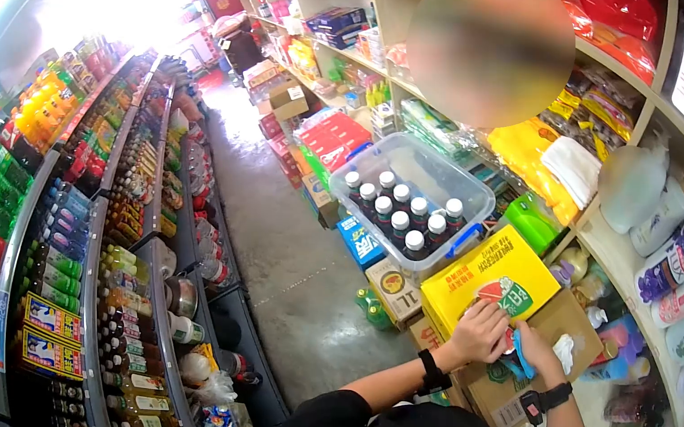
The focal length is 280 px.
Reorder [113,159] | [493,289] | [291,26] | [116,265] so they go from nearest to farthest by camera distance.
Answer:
1. [493,289]
2. [116,265]
3. [113,159]
4. [291,26]

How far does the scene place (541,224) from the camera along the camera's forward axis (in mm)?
562

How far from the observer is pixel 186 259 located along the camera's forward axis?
130.4 cm

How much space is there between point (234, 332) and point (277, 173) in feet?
4.142

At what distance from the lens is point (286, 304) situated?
1583mm

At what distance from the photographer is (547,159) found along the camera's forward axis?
1.511 ft

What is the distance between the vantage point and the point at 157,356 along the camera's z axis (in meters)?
0.672

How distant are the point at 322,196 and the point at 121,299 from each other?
0.910 meters

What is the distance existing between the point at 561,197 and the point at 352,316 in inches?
50.06

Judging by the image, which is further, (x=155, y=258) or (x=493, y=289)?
(x=155, y=258)

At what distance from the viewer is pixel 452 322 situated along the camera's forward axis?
49.2cm

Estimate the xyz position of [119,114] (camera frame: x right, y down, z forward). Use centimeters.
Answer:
(-127.8, -57.5, 112.7)

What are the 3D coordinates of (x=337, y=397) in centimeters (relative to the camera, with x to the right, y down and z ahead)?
(-0.5, 32.0, 40.4)

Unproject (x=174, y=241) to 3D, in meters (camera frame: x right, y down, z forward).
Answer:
(-0.974, 0.161, 1.391)

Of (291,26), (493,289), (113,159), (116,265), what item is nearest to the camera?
(493,289)

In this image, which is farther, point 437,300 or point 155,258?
point 155,258

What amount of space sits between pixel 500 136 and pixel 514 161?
80mm

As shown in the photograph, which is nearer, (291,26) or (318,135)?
(318,135)

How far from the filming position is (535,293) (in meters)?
0.456

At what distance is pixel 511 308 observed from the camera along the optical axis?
1.526ft

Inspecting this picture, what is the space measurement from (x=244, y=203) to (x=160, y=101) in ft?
3.749

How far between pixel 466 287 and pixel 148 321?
39.61 inches

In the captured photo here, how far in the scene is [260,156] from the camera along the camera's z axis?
91.26 inches
